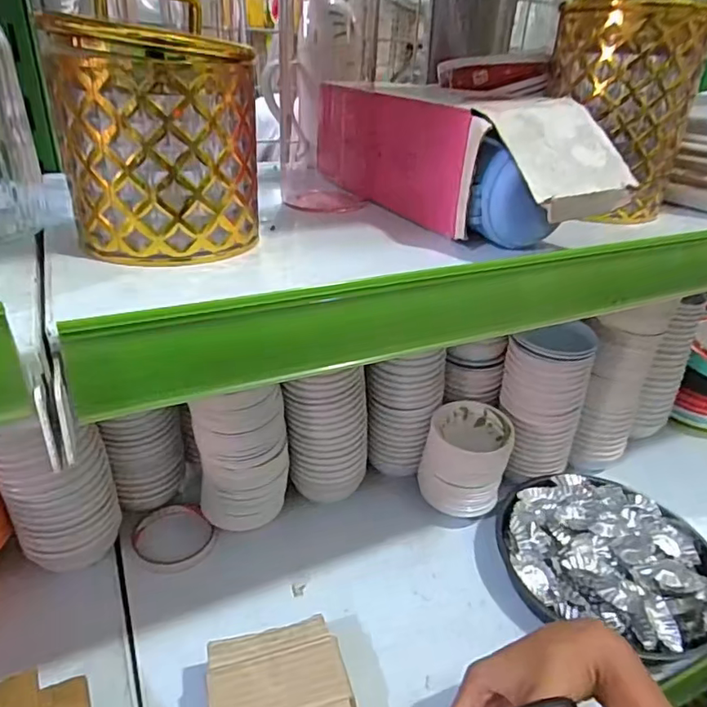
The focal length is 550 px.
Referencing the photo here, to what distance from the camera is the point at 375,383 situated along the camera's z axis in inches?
23.88

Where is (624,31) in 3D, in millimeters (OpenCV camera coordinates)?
(174, -207, 354)

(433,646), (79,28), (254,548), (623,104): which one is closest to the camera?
(79,28)

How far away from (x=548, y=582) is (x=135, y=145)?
0.507m

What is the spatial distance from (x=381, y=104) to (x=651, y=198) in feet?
0.678

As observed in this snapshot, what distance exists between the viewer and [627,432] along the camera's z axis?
67.8cm

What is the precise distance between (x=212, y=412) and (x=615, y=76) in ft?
1.363

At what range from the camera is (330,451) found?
22.71 inches

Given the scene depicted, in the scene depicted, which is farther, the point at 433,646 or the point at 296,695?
the point at 433,646

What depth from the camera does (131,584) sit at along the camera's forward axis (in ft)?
1.734

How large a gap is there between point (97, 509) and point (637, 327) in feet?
1.891

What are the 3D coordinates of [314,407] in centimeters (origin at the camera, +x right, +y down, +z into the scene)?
(-3.9, 5.4, 55.0)

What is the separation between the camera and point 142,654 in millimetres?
473

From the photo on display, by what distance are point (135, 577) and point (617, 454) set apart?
1.849ft

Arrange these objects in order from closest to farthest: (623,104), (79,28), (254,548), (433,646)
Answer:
(79,28) < (623,104) < (433,646) < (254,548)

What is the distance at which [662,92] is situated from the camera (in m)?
0.361

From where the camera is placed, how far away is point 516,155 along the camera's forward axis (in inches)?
11.26

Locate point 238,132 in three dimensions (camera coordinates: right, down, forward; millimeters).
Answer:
(-59, -113, 282)

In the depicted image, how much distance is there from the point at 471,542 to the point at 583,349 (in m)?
0.234

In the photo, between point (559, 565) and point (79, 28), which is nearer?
point (79, 28)

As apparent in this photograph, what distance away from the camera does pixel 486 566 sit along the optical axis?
569 millimetres

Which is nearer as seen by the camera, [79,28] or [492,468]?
[79,28]

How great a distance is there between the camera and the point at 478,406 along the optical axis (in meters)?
0.630
